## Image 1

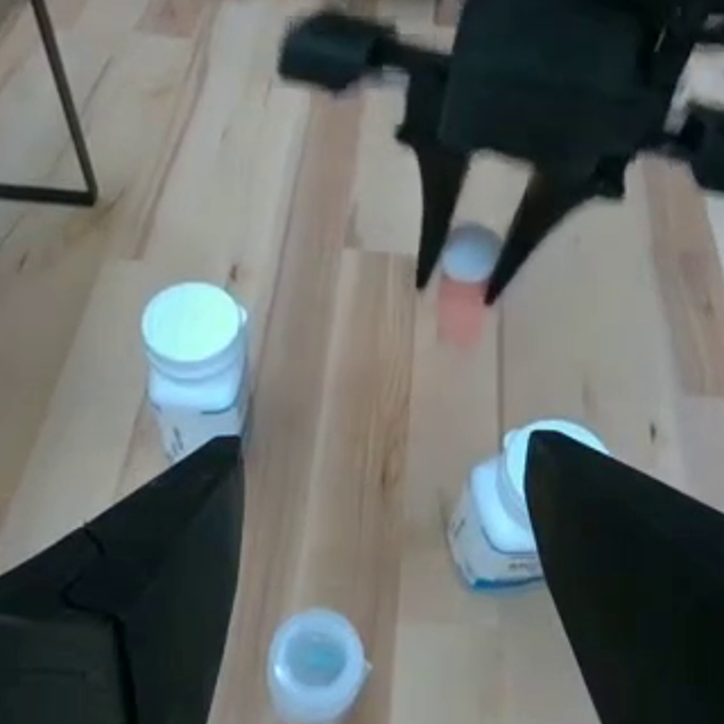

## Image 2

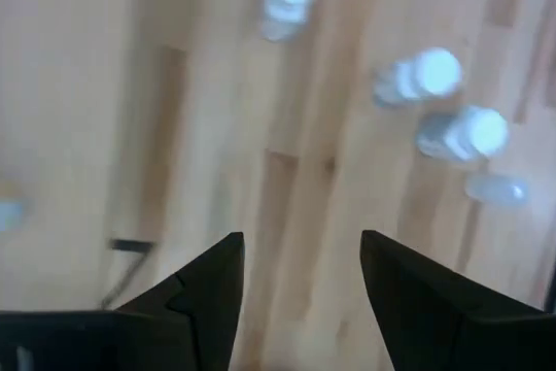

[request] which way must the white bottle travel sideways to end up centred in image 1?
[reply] right
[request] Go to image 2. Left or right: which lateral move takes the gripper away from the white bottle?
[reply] left
